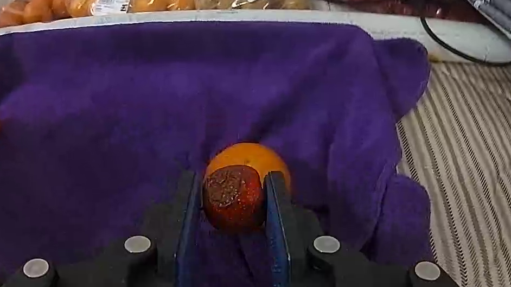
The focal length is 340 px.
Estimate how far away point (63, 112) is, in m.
0.234
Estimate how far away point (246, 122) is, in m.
0.198
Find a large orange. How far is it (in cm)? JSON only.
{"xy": [256, 157], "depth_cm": 14.1}
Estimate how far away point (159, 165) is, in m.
0.187
